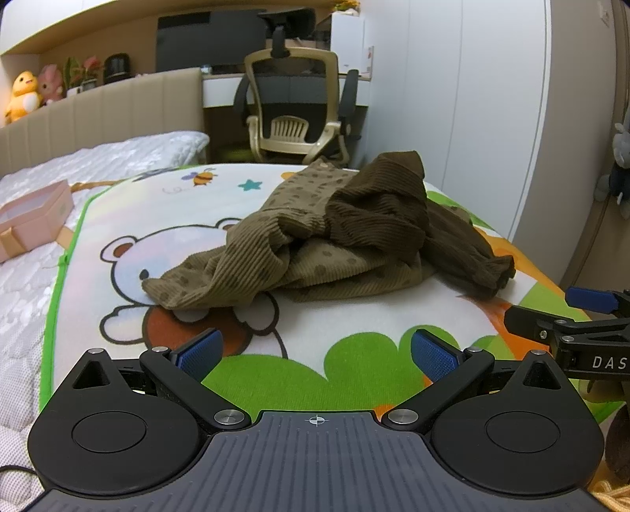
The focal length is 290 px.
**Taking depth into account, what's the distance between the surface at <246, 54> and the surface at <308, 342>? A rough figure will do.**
182 cm

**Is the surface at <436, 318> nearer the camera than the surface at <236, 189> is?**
yes

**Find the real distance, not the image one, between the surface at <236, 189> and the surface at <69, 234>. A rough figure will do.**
32 cm

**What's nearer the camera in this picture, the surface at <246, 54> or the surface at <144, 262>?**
the surface at <144, 262>

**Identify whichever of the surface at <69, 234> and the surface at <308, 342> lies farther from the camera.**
the surface at <69, 234>

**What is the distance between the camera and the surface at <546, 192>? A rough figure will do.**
66 cm

